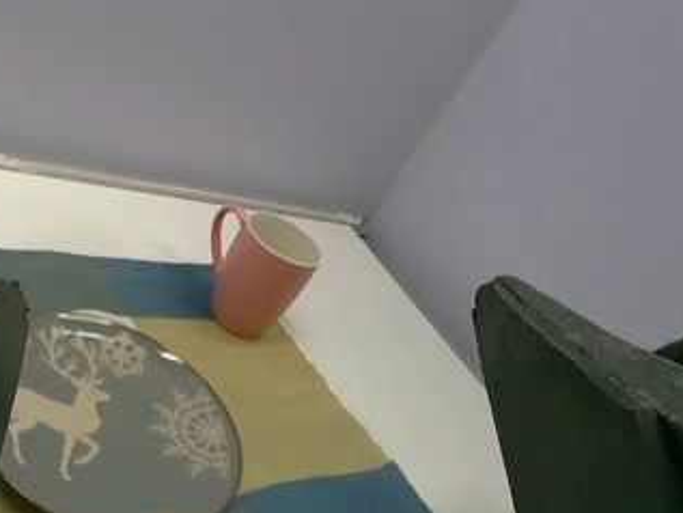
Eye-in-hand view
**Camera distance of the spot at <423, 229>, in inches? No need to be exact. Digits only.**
46

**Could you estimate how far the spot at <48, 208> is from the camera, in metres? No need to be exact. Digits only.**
0.80

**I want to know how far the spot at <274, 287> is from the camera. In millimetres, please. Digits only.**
780

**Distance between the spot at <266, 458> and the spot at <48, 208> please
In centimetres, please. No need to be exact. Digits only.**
33

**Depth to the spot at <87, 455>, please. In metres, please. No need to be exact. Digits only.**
0.58

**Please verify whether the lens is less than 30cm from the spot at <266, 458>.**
no

